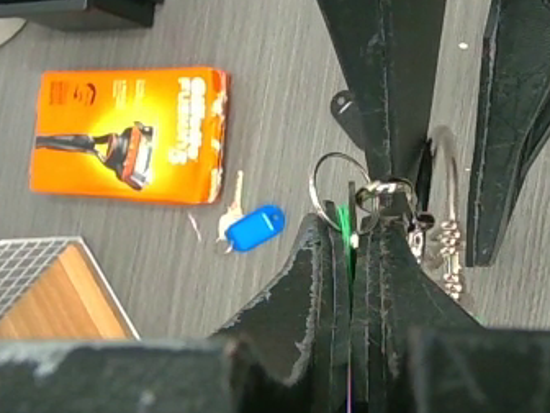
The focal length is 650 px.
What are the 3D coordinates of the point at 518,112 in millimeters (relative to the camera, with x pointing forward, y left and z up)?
(132, -52, 20)

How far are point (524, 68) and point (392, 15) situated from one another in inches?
1.20

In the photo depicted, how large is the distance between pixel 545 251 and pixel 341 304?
313mm

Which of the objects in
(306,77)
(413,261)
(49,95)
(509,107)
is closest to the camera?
(413,261)

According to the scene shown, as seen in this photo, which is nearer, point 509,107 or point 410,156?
point 509,107

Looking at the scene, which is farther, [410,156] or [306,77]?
[306,77]

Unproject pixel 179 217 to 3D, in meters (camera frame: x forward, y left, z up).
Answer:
(0.509, 0.071, -0.007)

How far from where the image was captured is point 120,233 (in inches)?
21.24

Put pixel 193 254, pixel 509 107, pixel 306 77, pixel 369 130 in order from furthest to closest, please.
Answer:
pixel 193 254
pixel 306 77
pixel 369 130
pixel 509 107

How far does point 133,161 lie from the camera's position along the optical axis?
0.507m

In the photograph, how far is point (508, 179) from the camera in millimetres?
144

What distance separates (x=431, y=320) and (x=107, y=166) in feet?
1.519

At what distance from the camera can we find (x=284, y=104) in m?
0.464

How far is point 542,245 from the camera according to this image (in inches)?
14.48

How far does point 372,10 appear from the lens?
13.4 cm

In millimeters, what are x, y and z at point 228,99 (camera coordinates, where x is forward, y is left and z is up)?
(489, 34, 81)

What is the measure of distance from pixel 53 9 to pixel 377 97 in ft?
1.290

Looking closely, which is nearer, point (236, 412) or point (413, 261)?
point (236, 412)

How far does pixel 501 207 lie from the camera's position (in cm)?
14.9

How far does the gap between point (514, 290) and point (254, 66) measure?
9.62 inches

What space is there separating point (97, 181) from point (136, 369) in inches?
20.00

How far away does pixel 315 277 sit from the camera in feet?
0.337

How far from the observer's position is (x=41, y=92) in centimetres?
55.9
